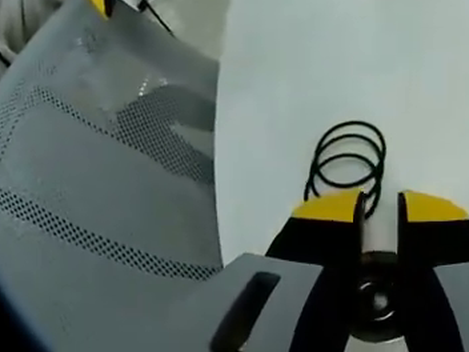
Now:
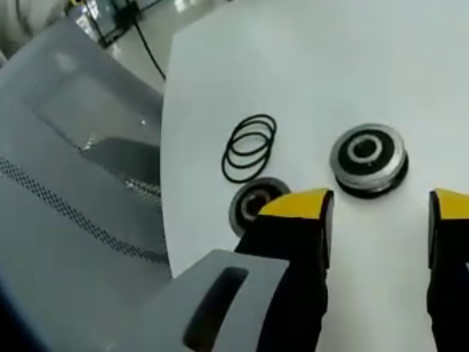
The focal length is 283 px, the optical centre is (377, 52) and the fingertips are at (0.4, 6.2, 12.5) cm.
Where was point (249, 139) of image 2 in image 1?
[345, 163]
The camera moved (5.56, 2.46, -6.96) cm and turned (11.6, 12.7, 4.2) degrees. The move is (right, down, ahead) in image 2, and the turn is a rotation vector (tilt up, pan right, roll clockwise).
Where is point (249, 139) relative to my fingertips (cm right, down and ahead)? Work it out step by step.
Match in image 1: (345, 163)
Lens distortion: large, but it mostly cancels out here
With the camera's turn undone = (345, 163) rotated by (-11.6, -12.7, -4.2) degrees = (283, 249)
Shift in y = 249 − 139 = 110 px
Pixels from centre = 249 − 52 = 197 px
Depth = (focal length × move down − pixels from centre × move ahead) ÷ shift = (283 × 2.46 − 197 × (-6.96)) ÷ 110 = (696.18 − (-1371.12)) ÷ 110 = 2067.3 ÷ 110 = 18.8 cm
Right of the camera ≈ -9.5 cm
Down from the camera ≈ 6.5 cm
From the fingertips = (right, down, depth) − fingertips = (-9.5, 6.5, 18.8) − (0.4, 6.2, 12.5) = (-9.9, 0.3, 6.3) cm
Would the fingertips close on that exact spot? no
